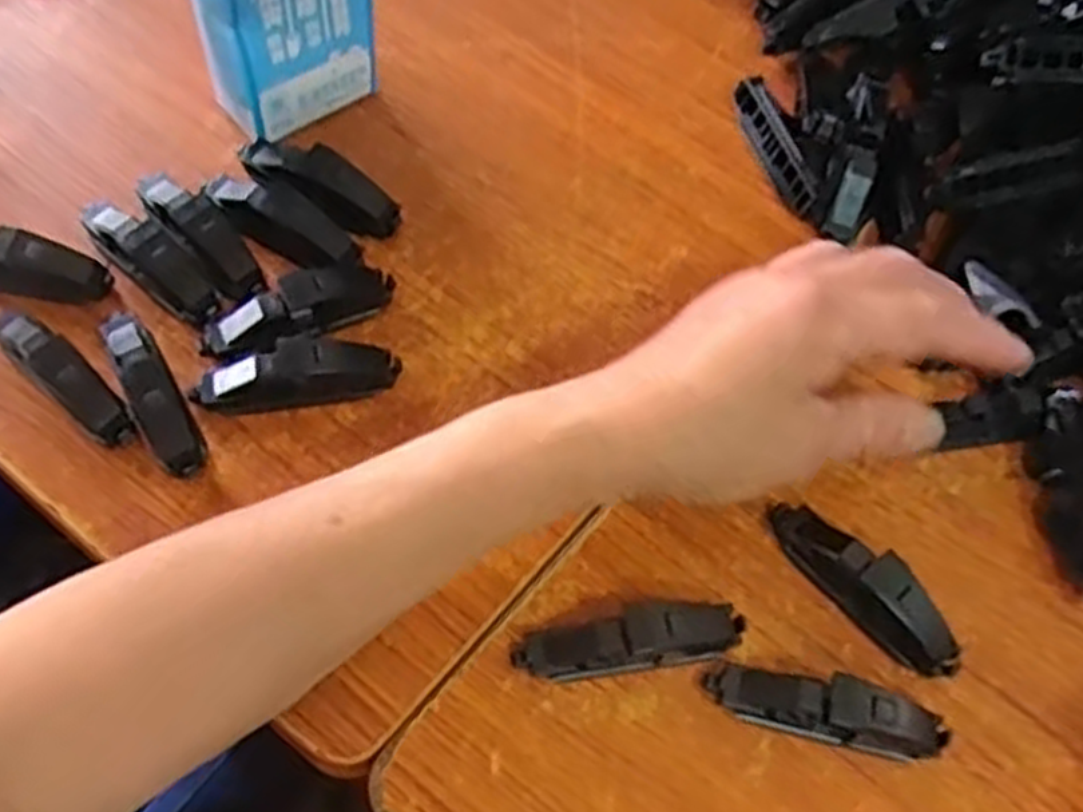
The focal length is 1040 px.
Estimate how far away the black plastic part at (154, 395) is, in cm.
40.3
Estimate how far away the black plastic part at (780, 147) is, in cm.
46.1
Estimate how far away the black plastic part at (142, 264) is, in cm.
42.7
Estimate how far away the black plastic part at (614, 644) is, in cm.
36.5
